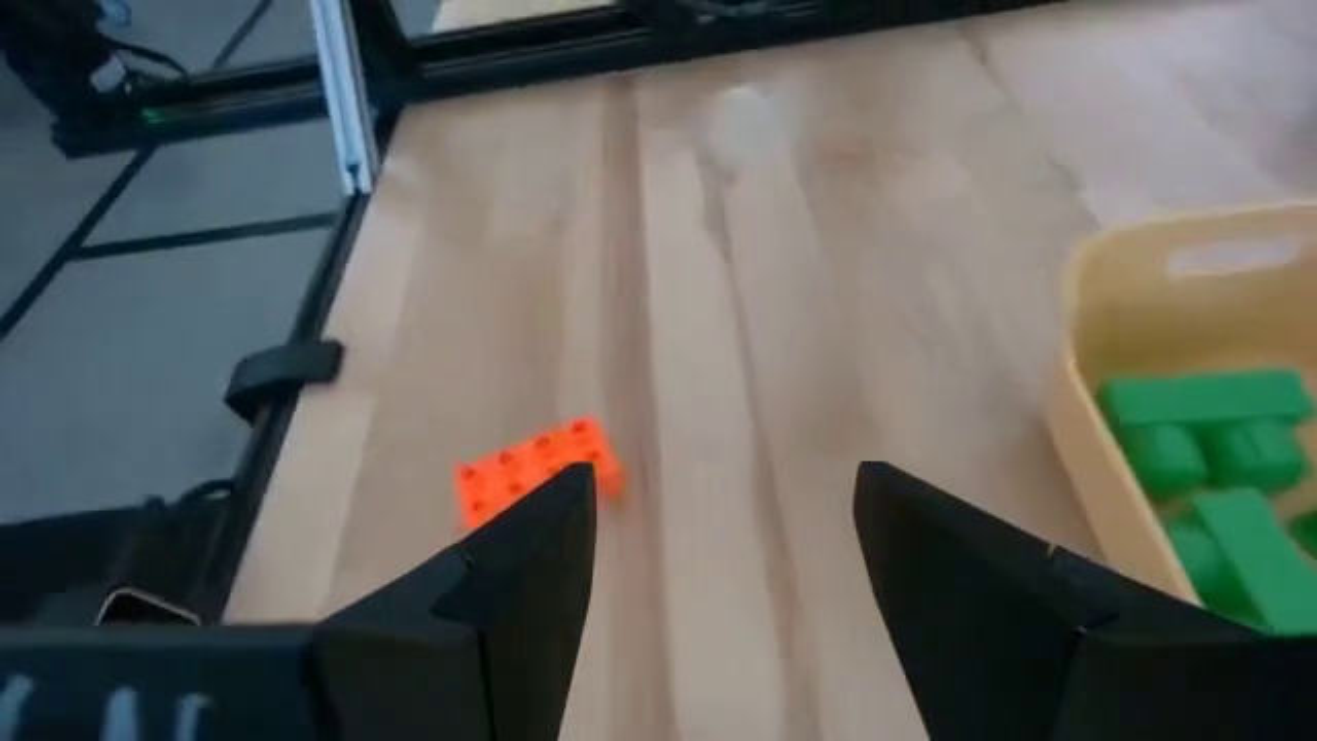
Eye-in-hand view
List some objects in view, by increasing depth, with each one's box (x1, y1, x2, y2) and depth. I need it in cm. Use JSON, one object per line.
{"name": "green toy block", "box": [1167, 488, 1317, 634], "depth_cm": 19.3}
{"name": "green toy block", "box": [1288, 510, 1317, 558], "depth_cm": 21.8}
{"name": "green toy block", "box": [1202, 420, 1309, 492], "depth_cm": 21.9}
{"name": "green toy block", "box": [1115, 424, 1208, 500], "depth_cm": 22.0}
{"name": "green toy block", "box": [1097, 368, 1313, 428], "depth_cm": 22.6}
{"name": "beige plastic bin", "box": [1047, 202, 1317, 603], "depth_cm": 23.8}
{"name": "orange toy brick", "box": [455, 418, 624, 529], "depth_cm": 25.9}

